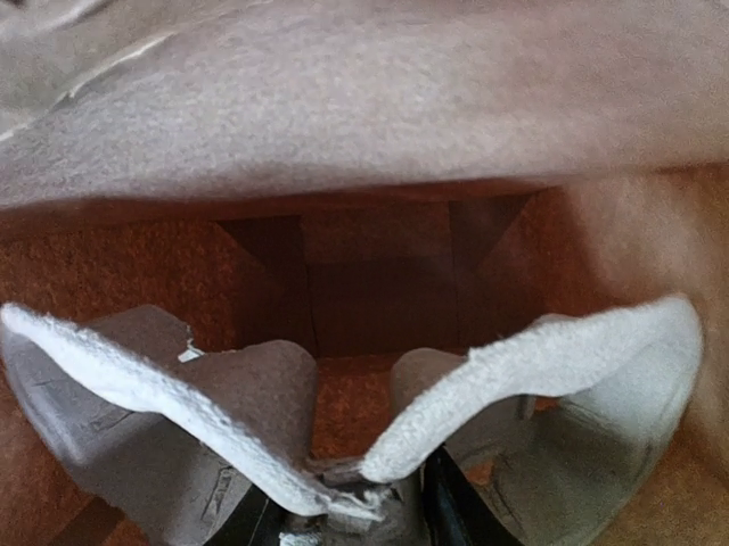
**Need depth of point 574,458 from the camera.**
101 mm

**From the camera's point of view, is point 90,468 or point 614,338 farther away?**
point 90,468

**Checking: how far is point 632,334 from my camera right now?**
62 mm

**What's the distance to point 154,484 from the camera position?**
104 mm

**What distance separates point 574,458 from point 456,499?**
62 mm

**how far away is point 232,432 from the camera in this shot**
53 mm

**How far apart, point to point, are point 632,334 and point 90,468?**
150 mm

**Roughly how far is point 614,338 from point 232,432 in the actual scene?**
68 mm

